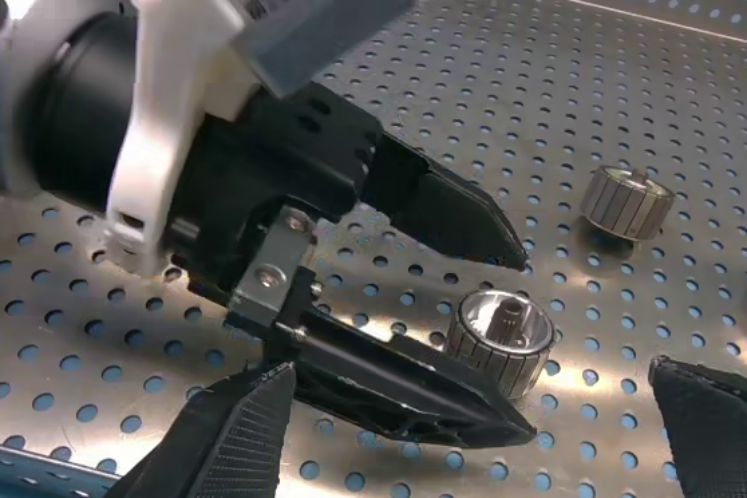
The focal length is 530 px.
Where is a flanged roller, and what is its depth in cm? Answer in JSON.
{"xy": [625, 204], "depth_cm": 23.4}
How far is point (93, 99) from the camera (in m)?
0.119
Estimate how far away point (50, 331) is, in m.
0.186
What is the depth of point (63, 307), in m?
0.192
